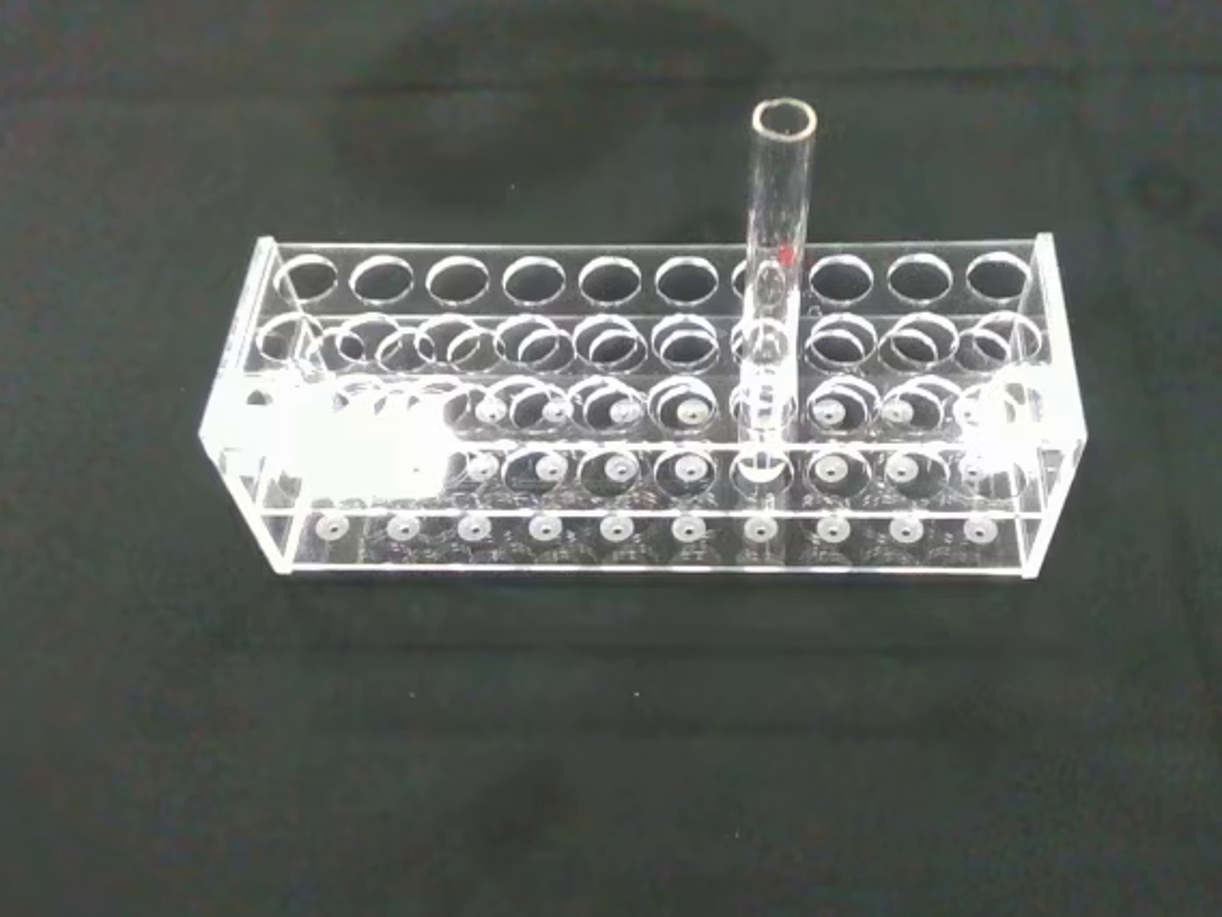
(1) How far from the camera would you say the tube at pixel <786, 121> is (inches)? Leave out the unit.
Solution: 13.1
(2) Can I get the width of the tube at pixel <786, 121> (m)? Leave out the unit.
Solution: 0.015
